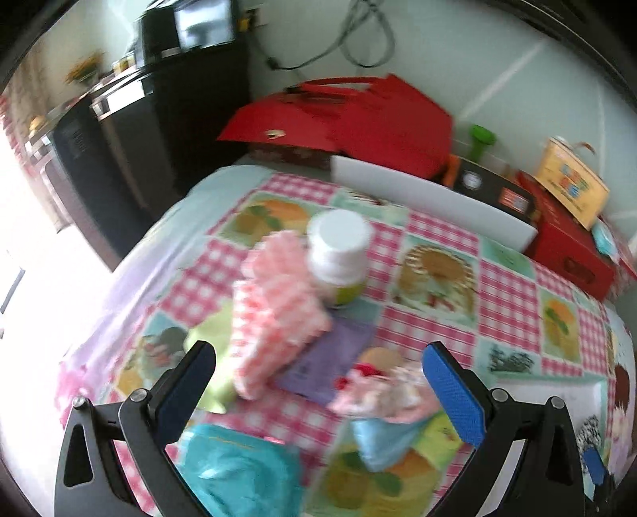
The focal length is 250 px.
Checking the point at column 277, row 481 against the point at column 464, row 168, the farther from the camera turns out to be the point at column 464, row 168.
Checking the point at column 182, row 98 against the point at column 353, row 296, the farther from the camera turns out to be the point at column 182, row 98.
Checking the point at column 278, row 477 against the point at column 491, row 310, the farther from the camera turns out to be the point at column 491, row 310.
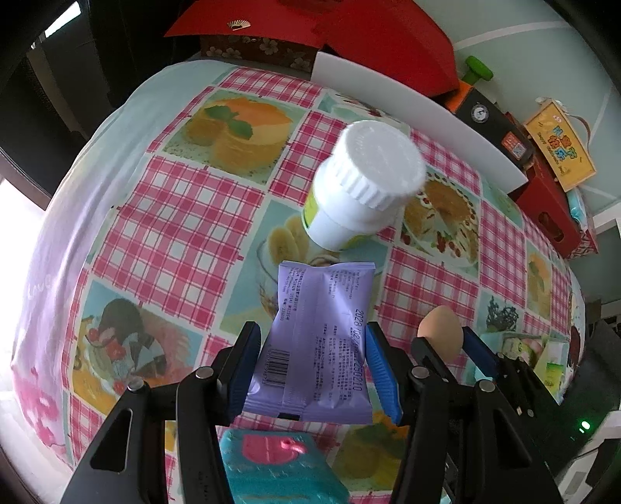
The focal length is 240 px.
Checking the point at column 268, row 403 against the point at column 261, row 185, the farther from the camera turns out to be the point at column 261, row 185.
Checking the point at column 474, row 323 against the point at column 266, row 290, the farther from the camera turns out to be the point at column 474, row 323.
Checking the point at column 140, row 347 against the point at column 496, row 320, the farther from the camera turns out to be the point at column 496, row 320.
